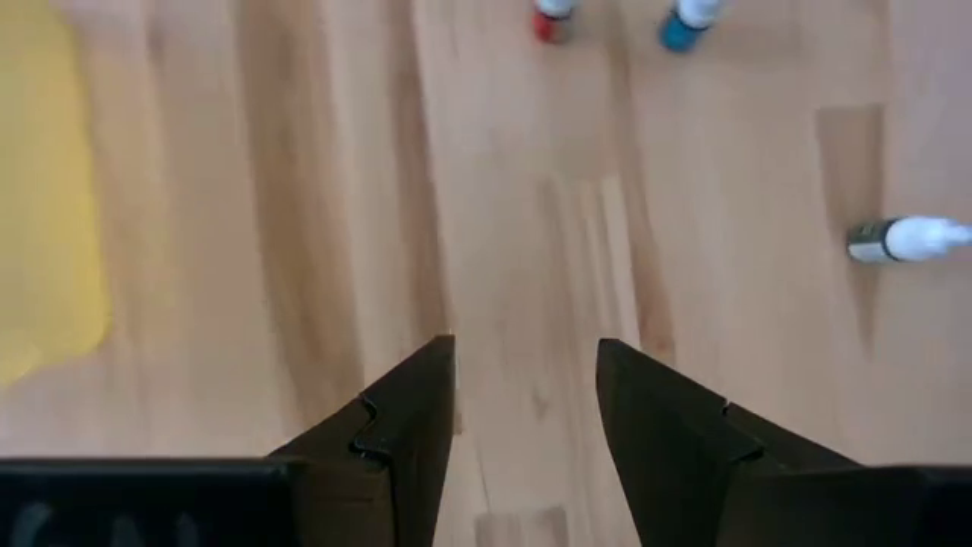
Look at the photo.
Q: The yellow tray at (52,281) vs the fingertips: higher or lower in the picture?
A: higher
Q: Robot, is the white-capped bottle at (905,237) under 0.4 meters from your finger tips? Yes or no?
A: yes
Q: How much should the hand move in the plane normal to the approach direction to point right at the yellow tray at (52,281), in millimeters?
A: 207 millimeters left, then 21 millimeters down
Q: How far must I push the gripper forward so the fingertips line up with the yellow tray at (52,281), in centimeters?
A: approximately 10.7 centimeters
